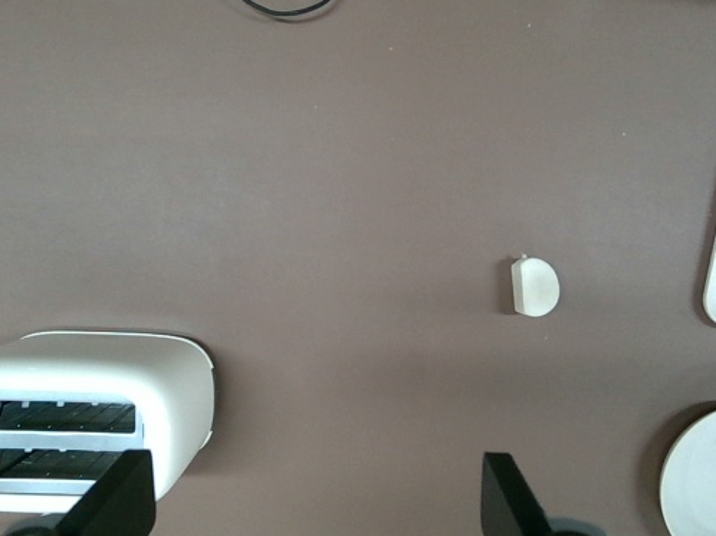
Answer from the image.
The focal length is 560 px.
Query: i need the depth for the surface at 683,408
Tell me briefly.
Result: The surface at 683,408 sits about 0.643 m away.
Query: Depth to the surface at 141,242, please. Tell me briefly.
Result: Roughly 0.614 m from the viewpoint.
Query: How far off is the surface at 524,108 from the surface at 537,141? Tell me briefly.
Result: Straight line: 0.040 m.
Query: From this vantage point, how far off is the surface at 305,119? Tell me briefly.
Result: 0.617 m.
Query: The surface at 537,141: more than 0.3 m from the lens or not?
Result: Yes.
